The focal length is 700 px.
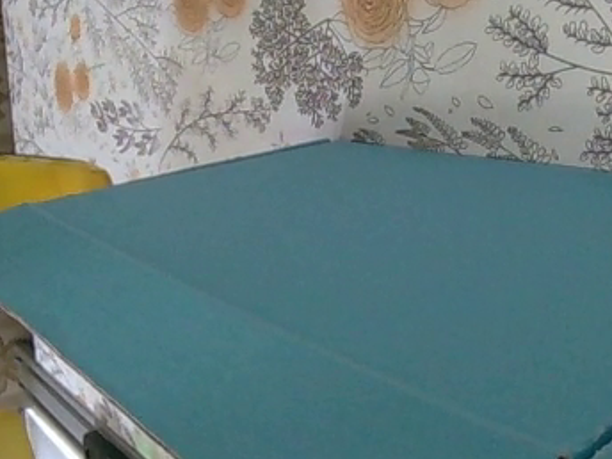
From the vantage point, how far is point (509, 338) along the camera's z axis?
0.362 ft

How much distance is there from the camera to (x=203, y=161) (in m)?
0.398

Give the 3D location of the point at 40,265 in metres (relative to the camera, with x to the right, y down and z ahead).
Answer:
(-0.062, 0.008, 0.170)

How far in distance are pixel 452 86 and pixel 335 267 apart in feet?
0.402

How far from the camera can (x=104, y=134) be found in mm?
503

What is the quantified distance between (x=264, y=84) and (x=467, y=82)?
127 mm

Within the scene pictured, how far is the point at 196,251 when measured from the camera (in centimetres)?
16.7

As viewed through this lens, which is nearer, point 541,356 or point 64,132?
point 541,356

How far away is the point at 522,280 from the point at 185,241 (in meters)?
0.084

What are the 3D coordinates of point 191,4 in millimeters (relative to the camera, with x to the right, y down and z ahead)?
(-63, -124, 381)

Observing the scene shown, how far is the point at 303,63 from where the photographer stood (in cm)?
31.1

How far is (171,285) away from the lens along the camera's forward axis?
0.482 ft

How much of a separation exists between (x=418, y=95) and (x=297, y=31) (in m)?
0.079

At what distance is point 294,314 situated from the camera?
12.8 centimetres

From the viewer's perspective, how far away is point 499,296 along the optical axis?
0.415ft

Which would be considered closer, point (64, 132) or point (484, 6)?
point (484, 6)

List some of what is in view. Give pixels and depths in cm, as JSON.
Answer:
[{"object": "paper box", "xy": [417, 299], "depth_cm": 12.9}]

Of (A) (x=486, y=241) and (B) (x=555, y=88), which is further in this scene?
(B) (x=555, y=88)
